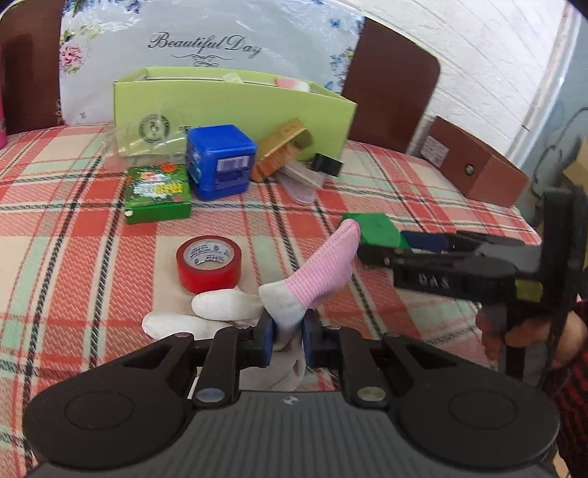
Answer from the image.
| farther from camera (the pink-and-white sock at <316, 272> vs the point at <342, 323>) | the point at <342, 323> |
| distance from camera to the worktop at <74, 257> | 17 centimetres |
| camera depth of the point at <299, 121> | 28 centimetres |
